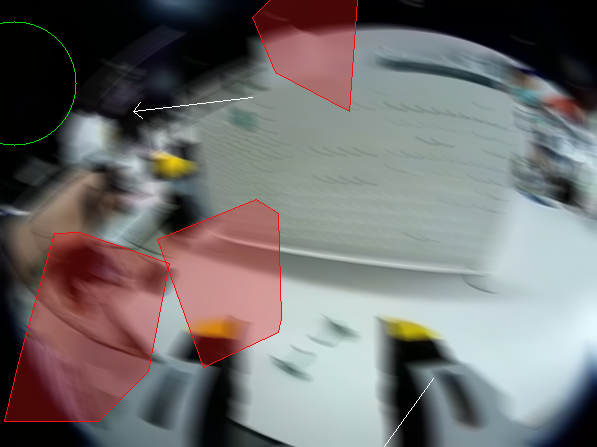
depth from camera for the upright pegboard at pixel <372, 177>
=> 12.4 in.
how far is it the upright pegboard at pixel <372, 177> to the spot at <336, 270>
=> 7.9 in.
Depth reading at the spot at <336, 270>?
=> 15.8 in.
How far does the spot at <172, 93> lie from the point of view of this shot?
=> 15.1 in.
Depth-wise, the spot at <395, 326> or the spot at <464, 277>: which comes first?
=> The spot at <395, 326>.
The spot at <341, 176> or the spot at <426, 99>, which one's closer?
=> The spot at <426, 99>.
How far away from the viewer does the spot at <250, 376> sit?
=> 8.5 in.
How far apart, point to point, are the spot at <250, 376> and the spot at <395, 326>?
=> 9.7 in.
